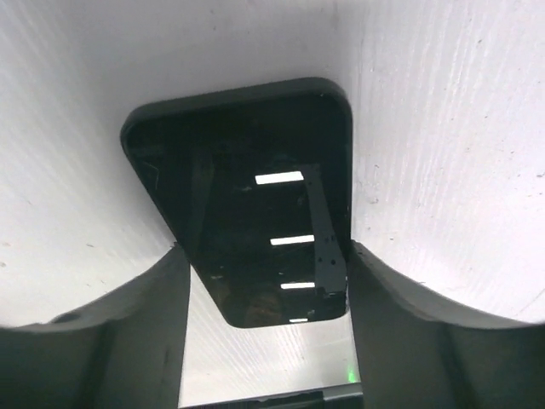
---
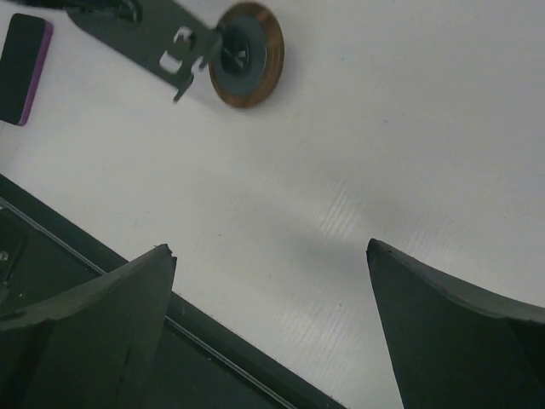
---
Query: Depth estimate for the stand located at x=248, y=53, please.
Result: Roughly 302 mm.
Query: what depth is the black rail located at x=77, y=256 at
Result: Somewhere near 414 mm.
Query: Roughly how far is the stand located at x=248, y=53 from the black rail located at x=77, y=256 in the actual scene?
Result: Roughly 321 mm in a straight line.
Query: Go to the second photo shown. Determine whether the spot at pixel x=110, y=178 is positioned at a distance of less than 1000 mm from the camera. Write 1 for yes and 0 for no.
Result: 1
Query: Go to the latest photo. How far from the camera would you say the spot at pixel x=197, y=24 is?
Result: That's 247 mm.
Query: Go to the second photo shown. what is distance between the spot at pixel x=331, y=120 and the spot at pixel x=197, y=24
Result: Somewhere around 153 mm.
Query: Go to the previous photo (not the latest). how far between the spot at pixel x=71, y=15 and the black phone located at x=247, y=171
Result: It comes to 62 mm.
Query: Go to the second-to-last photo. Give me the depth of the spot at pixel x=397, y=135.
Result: Its depth is about 118 mm.
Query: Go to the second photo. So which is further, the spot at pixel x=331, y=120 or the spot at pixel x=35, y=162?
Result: That would be the spot at pixel x=35, y=162.
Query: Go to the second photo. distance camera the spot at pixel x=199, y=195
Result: 370 mm, roughly.
